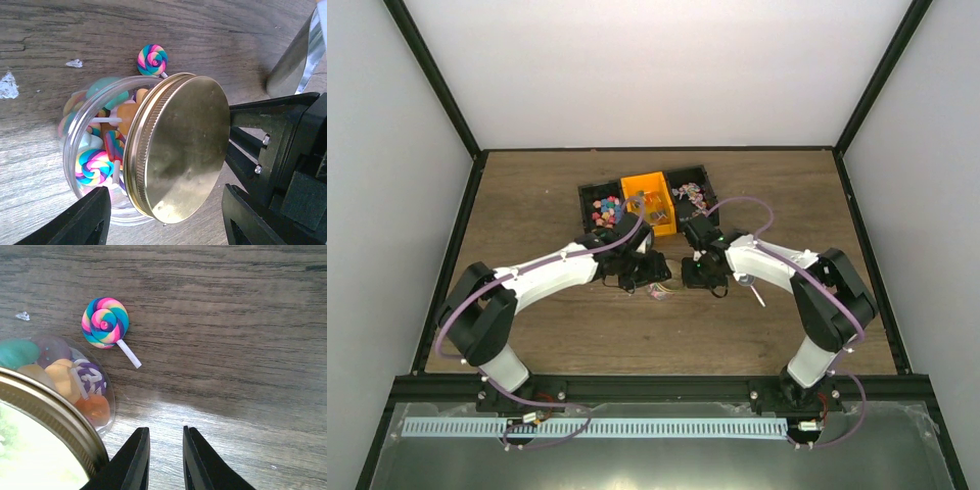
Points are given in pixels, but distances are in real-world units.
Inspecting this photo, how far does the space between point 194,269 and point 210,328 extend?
0.029 m

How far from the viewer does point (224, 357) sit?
0.100 meters

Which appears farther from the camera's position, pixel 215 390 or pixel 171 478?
pixel 171 478

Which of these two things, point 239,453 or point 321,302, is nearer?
point 321,302

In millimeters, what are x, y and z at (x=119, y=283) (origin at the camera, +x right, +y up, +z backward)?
(-22, 43, -102)

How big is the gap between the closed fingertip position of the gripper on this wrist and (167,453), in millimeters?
36

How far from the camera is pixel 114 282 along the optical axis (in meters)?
0.103

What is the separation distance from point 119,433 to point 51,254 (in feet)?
0.364

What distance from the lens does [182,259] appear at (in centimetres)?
9.2

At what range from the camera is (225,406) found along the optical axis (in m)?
0.107

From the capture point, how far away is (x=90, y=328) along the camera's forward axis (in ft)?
0.352

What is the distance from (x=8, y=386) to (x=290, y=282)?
0.116 metres

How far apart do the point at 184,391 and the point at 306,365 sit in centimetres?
6.0

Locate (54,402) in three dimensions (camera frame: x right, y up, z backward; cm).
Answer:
(-4.0, -1.3, -7.3)

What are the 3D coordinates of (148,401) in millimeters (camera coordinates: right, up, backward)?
(-8, -20, -118)

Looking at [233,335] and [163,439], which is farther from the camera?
[163,439]

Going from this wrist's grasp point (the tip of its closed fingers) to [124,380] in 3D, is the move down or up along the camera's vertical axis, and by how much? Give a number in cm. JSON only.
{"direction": "up", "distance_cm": 2.6}

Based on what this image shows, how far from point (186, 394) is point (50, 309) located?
9.4 centimetres

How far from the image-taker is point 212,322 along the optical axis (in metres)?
0.097

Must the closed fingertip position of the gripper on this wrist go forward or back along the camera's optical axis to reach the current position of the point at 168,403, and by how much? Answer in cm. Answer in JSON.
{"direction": "forward", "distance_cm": 2.0}

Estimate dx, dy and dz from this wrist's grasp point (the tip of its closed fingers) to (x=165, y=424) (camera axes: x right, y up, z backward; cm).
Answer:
(0.0, 0.0, -2.4)

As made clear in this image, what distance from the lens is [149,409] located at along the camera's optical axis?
11.9 centimetres

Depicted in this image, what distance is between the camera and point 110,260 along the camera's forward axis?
100mm

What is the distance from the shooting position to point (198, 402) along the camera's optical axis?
110mm
